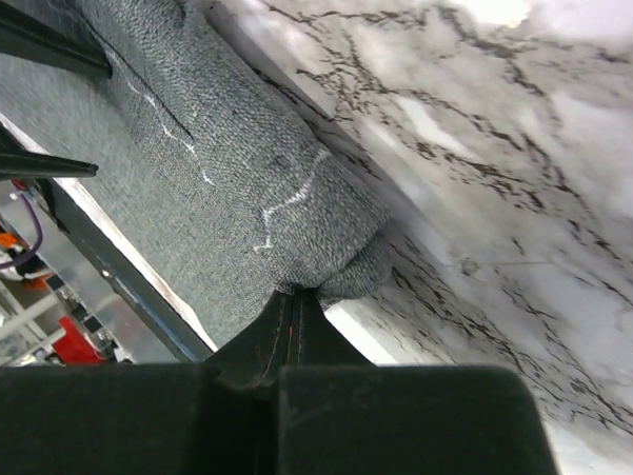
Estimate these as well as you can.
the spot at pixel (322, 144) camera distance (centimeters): 11
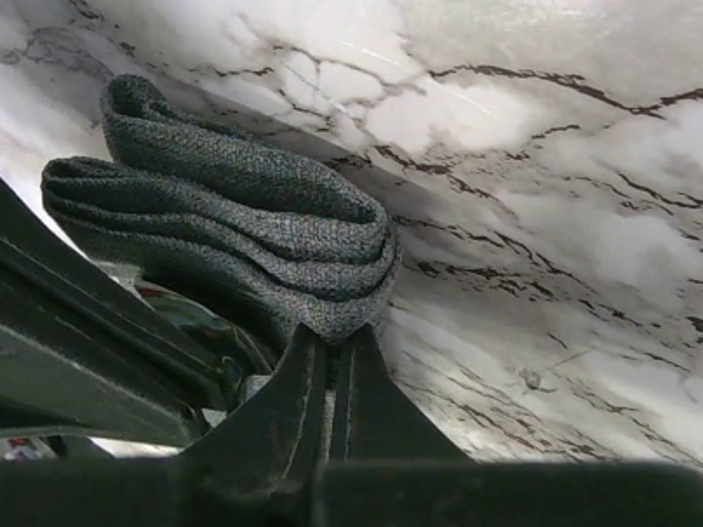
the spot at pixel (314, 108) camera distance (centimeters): 14
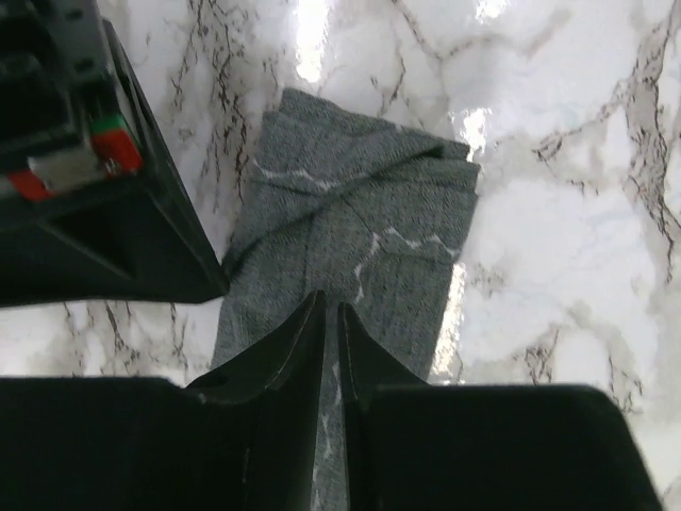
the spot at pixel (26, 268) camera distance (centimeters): 10
